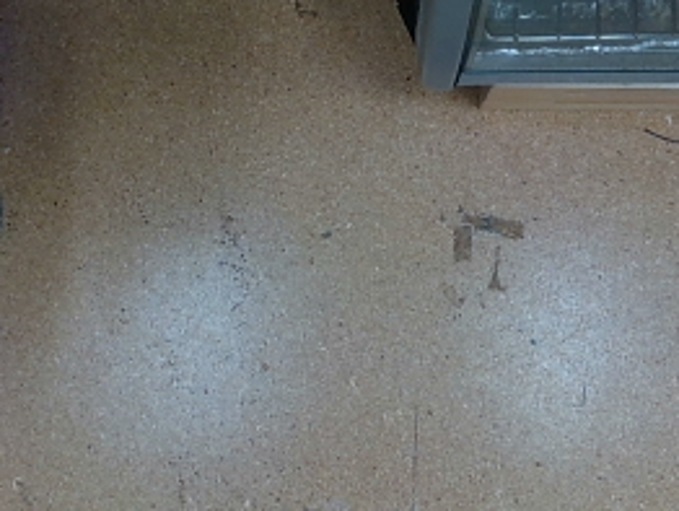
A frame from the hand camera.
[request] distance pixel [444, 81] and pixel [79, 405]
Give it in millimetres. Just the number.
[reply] 312
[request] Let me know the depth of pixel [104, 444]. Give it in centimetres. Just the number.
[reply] 52.3
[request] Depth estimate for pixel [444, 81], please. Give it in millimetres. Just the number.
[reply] 435
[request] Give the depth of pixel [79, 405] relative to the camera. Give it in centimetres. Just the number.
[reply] 52.4
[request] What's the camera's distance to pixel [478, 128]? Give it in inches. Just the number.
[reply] 20.3
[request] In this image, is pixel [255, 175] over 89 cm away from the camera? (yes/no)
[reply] no
